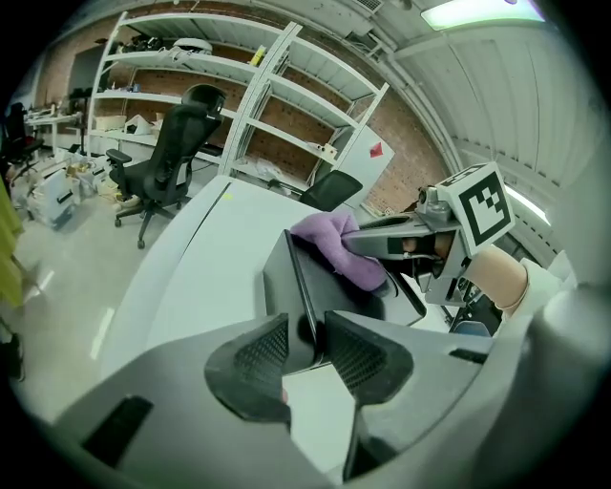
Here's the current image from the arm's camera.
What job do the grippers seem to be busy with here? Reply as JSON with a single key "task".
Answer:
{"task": "handling a soft purple item at a dark open box on a white table"}
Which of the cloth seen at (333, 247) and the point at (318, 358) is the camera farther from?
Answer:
The cloth seen at (333, 247)
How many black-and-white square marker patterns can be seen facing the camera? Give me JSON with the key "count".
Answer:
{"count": 1}
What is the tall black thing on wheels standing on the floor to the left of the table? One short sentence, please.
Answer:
It is a black office chair with a headrest.
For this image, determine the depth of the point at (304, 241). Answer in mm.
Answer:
Around 186 mm
